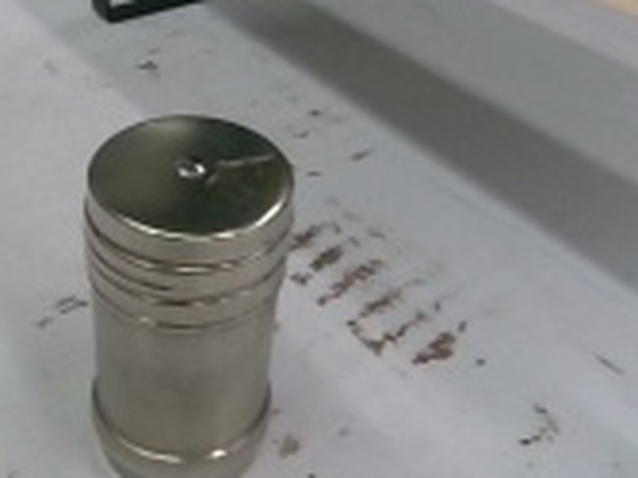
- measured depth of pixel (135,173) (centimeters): 15.5
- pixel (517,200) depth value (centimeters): 30.1
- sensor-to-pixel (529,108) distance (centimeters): 35.4
